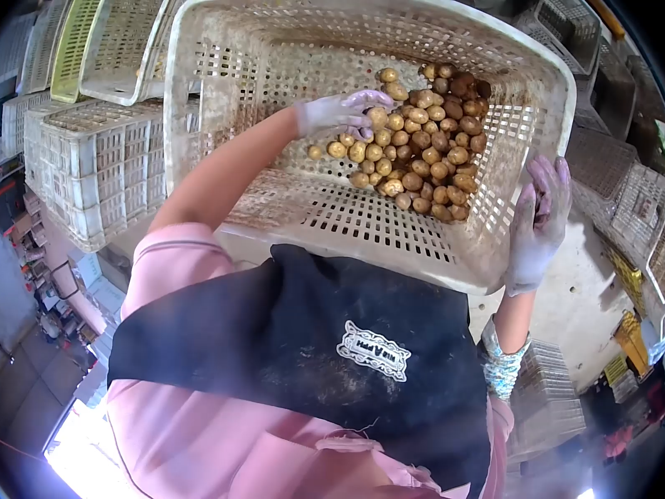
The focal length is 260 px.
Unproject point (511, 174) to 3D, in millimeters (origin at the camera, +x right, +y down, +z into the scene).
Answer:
(278, -118, 312)

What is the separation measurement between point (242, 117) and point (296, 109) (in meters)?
0.199

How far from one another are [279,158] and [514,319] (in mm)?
560

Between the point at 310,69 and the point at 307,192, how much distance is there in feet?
0.914

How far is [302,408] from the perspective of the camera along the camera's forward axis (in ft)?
0.453

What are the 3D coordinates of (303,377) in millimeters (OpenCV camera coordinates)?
(-18, 84, 152)

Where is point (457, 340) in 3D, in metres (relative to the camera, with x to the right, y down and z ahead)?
(0.130, 0.092, 0.228)

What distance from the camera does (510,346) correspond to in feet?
0.900

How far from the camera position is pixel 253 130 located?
31.0cm

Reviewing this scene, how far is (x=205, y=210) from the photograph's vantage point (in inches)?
11.21

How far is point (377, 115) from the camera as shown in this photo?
0.357m

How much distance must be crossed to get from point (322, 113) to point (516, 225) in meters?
0.293

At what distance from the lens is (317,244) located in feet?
1.118

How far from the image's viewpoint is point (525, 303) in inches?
10.18

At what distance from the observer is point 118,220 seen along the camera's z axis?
45.6cm

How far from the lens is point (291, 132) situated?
0.346 meters

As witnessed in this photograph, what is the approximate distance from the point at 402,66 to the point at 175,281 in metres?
0.534
